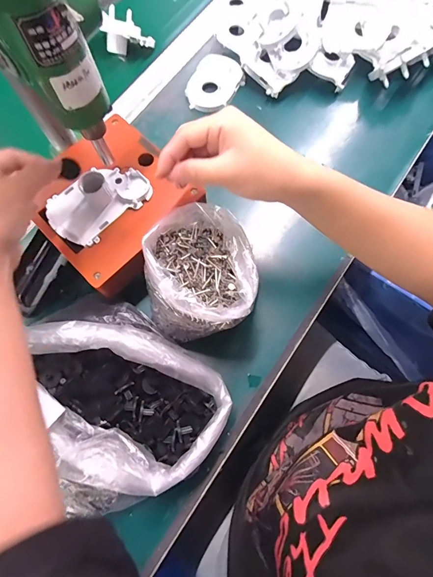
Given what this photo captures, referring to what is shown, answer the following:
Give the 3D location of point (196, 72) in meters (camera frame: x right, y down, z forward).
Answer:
(-0.029, -0.303, 0.476)

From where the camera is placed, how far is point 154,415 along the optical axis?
33.7 centimetres

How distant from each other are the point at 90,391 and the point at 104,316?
76 mm

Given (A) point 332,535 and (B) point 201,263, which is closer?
(A) point 332,535

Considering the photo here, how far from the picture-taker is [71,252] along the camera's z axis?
34.0cm

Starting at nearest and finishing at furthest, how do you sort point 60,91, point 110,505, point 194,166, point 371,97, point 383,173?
point 60,91 → point 194,166 → point 110,505 → point 383,173 → point 371,97

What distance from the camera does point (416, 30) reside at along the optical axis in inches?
17.77

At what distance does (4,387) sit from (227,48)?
1.644 feet

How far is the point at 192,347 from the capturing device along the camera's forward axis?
36.6 cm

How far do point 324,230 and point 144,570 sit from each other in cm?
35.1

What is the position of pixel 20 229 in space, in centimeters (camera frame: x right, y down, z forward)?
(-14.4, -4.3, 25.0)

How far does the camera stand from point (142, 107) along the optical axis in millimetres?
486

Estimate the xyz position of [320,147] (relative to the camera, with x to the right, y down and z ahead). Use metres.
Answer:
(0.140, -0.189, 0.456)

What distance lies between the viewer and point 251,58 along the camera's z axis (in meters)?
0.46

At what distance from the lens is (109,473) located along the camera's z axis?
296 millimetres

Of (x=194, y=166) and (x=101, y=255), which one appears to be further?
(x=101, y=255)

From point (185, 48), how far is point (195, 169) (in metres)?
0.36

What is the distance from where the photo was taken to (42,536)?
20.0 centimetres

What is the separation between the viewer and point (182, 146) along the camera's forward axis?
0.895 feet

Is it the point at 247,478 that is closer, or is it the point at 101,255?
the point at 101,255

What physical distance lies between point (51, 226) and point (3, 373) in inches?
6.52

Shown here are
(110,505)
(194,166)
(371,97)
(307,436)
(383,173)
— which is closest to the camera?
(194,166)

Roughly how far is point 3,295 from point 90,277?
0.10 meters
